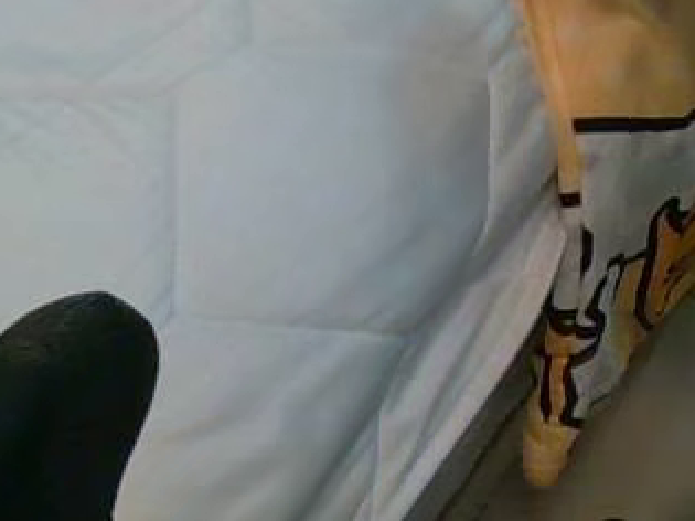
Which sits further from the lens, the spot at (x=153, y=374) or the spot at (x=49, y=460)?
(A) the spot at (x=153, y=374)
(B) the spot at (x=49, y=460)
(A)
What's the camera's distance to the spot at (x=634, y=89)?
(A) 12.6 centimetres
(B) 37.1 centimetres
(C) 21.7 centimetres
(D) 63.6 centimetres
(B)
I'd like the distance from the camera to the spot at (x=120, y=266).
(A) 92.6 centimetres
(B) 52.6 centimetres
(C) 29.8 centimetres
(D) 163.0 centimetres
(C)
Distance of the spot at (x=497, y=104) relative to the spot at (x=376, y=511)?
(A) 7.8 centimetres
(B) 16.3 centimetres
(B)
